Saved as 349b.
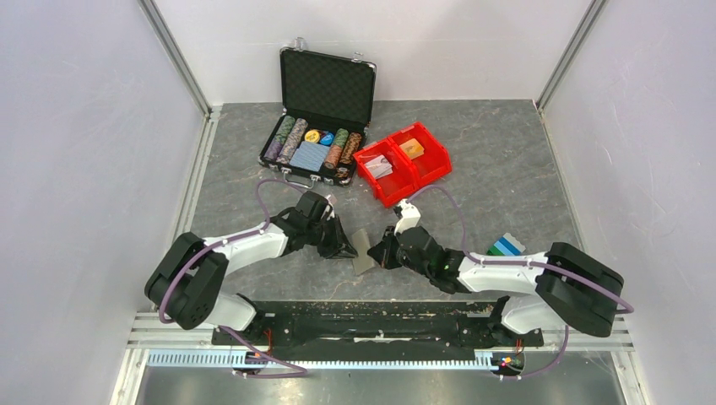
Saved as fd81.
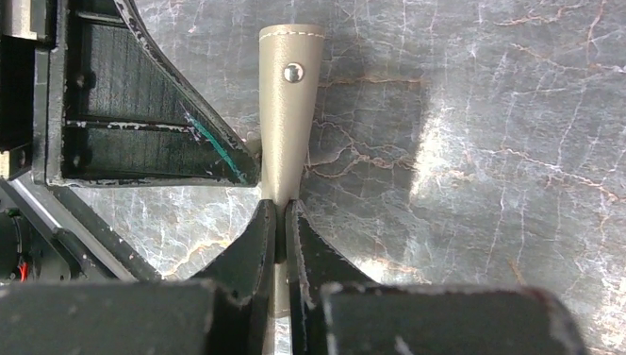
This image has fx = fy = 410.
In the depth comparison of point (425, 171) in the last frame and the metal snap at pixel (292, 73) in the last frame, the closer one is the metal snap at pixel (292, 73) in the last frame.
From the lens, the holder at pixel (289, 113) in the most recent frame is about 14 cm away.
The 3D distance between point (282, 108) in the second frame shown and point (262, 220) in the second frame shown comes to 4 cm.
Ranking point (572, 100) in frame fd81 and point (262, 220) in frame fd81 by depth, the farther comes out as point (572, 100) in frame fd81.
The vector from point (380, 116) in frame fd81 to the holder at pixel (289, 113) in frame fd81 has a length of 7 cm.
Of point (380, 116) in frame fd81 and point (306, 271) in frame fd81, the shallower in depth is point (306, 271) in frame fd81.
